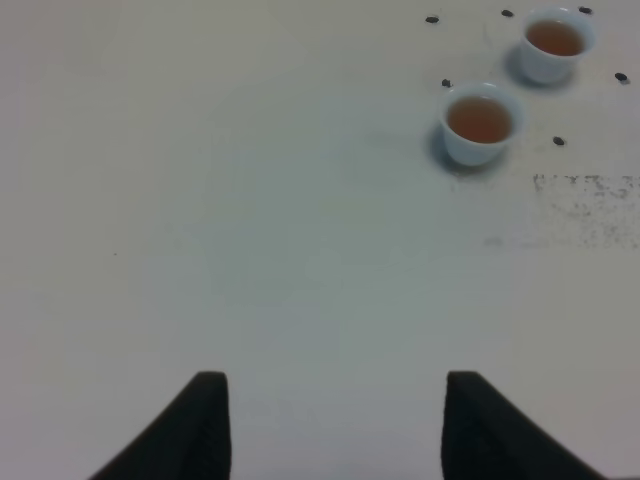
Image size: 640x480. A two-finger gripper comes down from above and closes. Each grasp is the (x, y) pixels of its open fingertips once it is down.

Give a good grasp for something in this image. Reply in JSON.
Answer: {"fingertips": [[415, 127], [530, 159]]}

